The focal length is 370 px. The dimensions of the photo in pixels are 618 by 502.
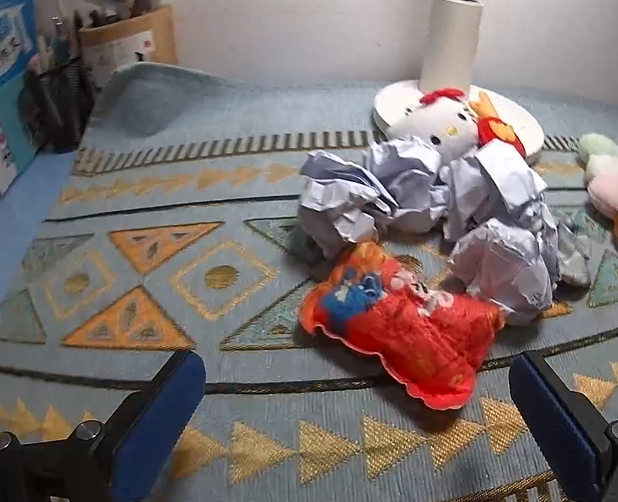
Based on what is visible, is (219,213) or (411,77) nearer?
(219,213)

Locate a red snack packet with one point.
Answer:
(401, 320)

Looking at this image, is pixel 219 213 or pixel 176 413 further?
pixel 219 213

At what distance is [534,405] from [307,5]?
0.36 metres

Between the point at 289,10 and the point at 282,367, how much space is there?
12.62 inches

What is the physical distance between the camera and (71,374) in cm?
15.2

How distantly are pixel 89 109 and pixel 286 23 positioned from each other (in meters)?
0.22

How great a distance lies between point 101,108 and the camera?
270 millimetres

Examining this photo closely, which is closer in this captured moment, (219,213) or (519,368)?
(519,368)

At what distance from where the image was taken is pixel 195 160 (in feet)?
0.90

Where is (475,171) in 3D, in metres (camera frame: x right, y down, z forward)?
(0.084, -0.041, 0.168)

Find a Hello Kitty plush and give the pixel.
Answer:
[442,131]

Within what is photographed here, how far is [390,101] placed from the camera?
0.29 meters

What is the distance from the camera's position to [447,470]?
11.6cm

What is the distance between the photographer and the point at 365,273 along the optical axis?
0.16 m

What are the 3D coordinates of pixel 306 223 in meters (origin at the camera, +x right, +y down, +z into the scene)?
(-0.001, -0.014, 0.178)

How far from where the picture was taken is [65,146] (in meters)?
0.32

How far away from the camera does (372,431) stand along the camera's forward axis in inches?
5.16

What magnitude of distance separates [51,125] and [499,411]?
1.468 ft

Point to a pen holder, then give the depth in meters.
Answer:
[57,101], 0.287 meters
